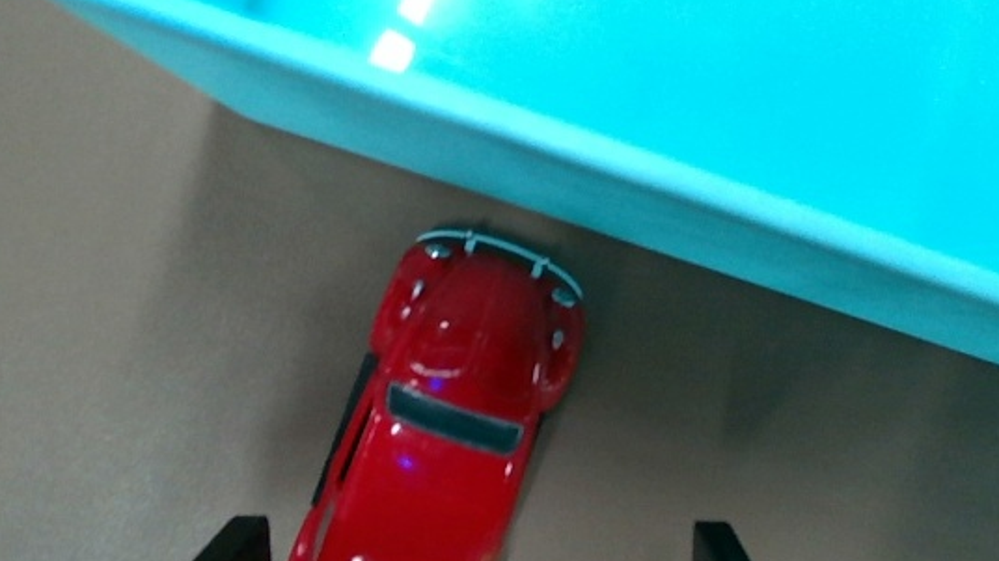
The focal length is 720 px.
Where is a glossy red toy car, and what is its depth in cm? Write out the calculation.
Pixel: (479, 327)
Endpoints: (336, 433), (514, 500)
Span in pixels = √((514 − 336)² + (500 − 433)²) = 190 px
Actual span ≈ 4.4 cm
Depth = focal length × actual span ÷ span in pixels = 720 × 4.4 ÷ 190 = 16.7 cm
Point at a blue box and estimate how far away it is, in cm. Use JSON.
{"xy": [811, 62], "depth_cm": 20.0}
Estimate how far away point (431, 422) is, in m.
0.156
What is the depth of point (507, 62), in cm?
18.8
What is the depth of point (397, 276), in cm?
17.3
